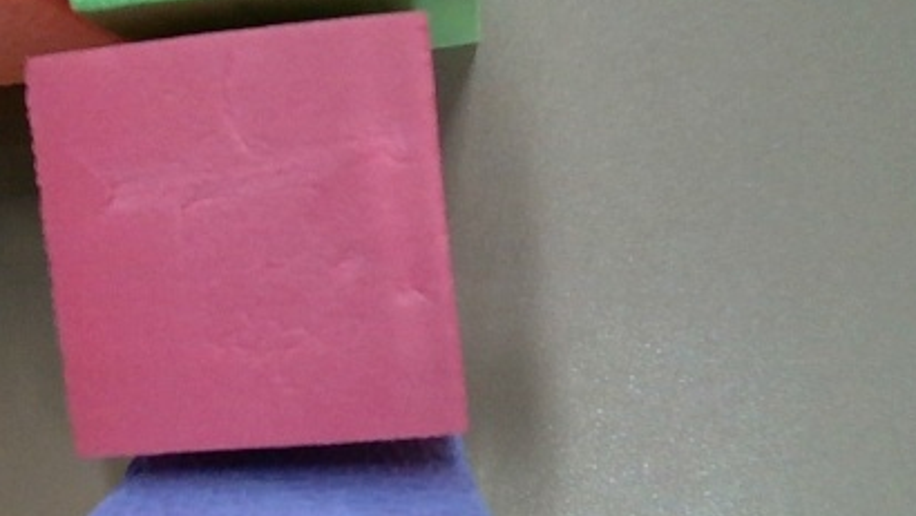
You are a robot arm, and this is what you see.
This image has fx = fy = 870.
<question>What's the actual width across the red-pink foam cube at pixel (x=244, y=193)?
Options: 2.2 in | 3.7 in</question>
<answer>2.2 in</answer>
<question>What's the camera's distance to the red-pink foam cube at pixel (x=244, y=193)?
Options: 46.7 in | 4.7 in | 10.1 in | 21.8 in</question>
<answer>4.7 in</answer>
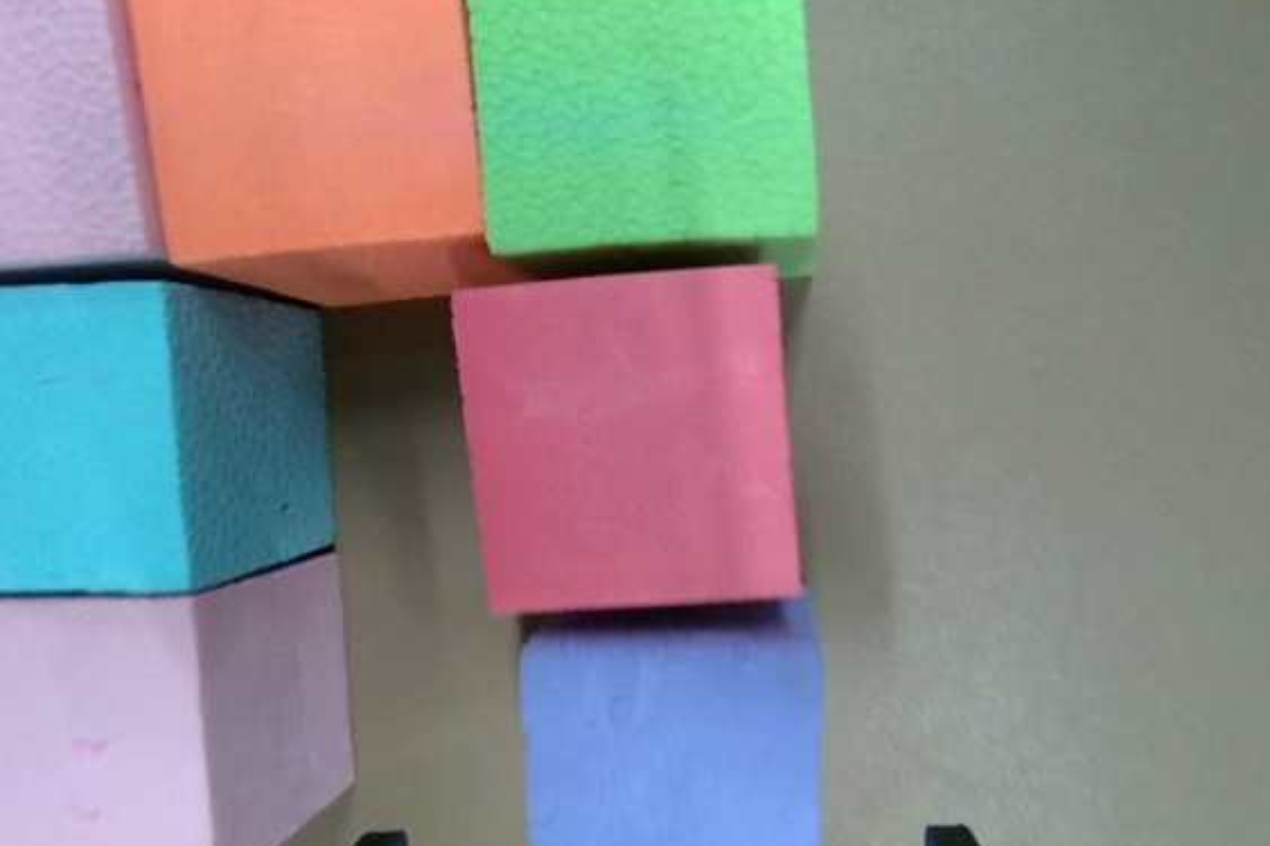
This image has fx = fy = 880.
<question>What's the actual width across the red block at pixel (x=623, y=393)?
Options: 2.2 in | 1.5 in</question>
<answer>2.2 in</answer>
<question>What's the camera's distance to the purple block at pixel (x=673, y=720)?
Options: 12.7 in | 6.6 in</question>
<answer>6.6 in</answer>
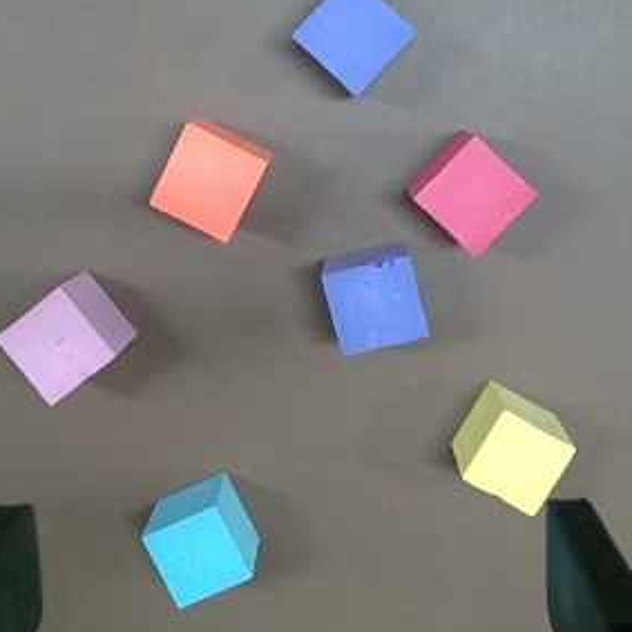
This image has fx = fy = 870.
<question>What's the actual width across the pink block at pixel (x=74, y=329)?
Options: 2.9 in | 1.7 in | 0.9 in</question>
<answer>2.9 in</answer>
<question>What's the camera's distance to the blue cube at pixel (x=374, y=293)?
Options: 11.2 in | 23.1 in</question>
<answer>23.1 in</answer>
